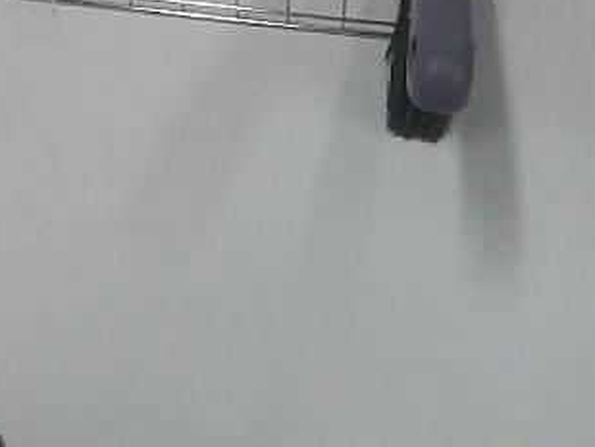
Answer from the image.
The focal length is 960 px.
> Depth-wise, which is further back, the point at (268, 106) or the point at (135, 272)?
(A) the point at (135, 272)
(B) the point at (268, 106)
B
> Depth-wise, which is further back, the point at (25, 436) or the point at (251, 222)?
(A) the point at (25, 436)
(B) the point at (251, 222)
B
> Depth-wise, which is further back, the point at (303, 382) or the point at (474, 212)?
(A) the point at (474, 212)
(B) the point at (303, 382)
A
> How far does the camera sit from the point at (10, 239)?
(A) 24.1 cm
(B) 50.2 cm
B
